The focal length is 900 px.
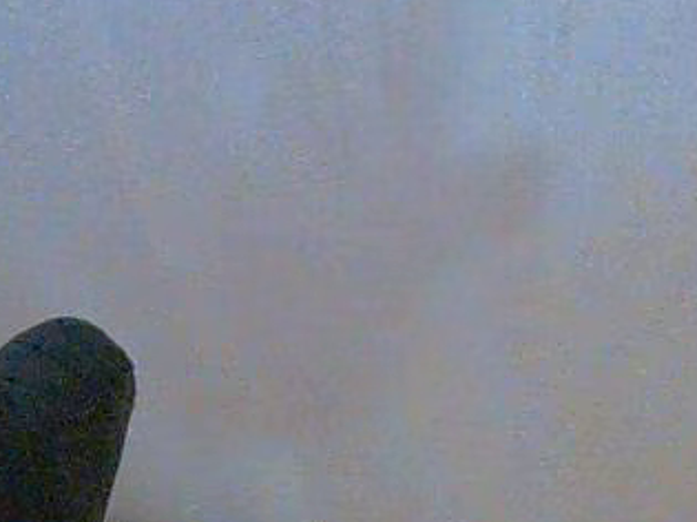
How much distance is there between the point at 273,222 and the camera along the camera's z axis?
31.8 cm

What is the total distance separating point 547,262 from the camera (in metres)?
0.319

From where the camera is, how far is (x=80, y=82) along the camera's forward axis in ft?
0.914

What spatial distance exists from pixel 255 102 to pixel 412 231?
0.074 metres

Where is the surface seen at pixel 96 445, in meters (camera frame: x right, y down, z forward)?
(-0.025, 0.018, 0.088)

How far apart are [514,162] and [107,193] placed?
14.0 cm

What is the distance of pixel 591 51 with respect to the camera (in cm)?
24.7

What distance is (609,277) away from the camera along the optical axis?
32.2 cm

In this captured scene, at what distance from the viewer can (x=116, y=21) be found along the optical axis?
259 millimetres

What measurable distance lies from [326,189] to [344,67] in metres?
0.051

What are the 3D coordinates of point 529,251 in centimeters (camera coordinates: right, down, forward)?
(6.4, -0.3, 31.5)

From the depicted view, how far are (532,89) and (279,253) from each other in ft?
0.378

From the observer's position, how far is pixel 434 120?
0.273 meters

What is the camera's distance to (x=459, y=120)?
272 millimetres

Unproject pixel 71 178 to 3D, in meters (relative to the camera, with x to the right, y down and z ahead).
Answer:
(-0.095, -0.028, 0.311)

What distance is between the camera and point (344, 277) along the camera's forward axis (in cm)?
33.8

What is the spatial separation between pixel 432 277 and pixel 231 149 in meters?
0.091
